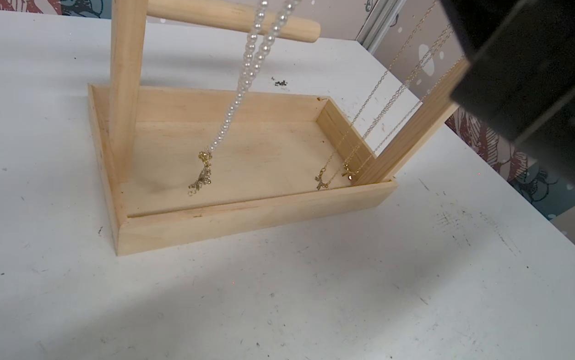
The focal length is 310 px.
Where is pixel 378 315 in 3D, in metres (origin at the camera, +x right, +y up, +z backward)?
(0.081, -0.117, -0.291)

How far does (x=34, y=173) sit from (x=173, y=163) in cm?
11.7

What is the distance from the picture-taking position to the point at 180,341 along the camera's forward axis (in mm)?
196

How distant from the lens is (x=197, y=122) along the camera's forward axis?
34.9 centimetres

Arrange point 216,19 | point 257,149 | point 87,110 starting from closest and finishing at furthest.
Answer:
1. point 216,19
2. point 87,110
3. point 257,149

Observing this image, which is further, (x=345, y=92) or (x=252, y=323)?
(x=345, y=92)

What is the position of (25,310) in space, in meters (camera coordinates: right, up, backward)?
(-0.164, -0.076, -0.163)

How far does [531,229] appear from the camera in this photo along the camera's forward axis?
0.532 metres

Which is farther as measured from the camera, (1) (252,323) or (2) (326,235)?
(2) (326,235)

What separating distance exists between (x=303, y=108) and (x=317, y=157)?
6.7 cm

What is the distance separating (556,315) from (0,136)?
61.8 cm

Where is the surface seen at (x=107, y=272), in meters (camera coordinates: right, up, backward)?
(-0.131, -0.062, -0.202)

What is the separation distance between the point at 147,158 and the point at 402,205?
316 millimetres

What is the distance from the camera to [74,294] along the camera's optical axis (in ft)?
0.597

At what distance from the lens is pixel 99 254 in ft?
0.679

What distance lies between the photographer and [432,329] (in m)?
0.310

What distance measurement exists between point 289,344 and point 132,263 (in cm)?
13.4

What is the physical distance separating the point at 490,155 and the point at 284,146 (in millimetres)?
493

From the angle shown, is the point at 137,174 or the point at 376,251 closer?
the point at 137,174

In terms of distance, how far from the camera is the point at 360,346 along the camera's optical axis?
26.1 centimetres

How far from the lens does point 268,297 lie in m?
0.249

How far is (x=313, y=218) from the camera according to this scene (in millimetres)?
335

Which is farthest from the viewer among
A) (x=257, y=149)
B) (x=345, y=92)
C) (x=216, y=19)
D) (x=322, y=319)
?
(x=345, y=92)
